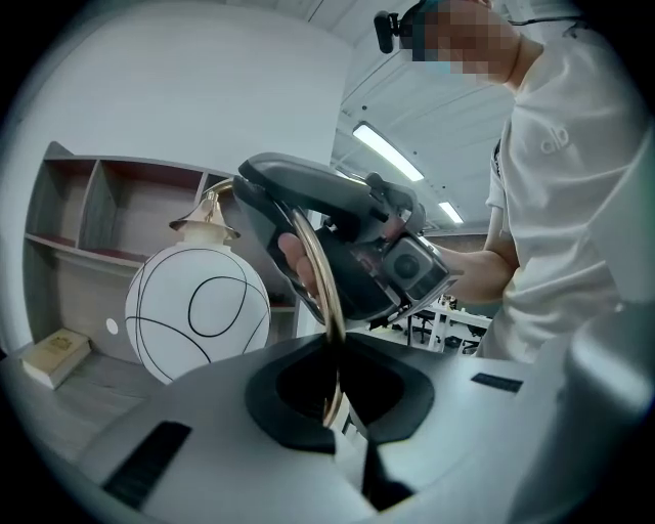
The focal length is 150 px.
The range from the camera to pixel x=258, y=144 is 0.44 m.
The range from the camera to pixel x=243, y=143 is 0.41 m.
The range from the camera to pixel x=295, y=138 is 0.51 m.
The range from the camera to pixel x=365, y=147 is 2.21 m.
The range from the camera to pixel x=364, y=119 is 1.67 m.
The range from the camera to pixel x=351, y=167 is 2.86 m.
The distance between the lens and pixel x=448, y=153 is 1.86 m.
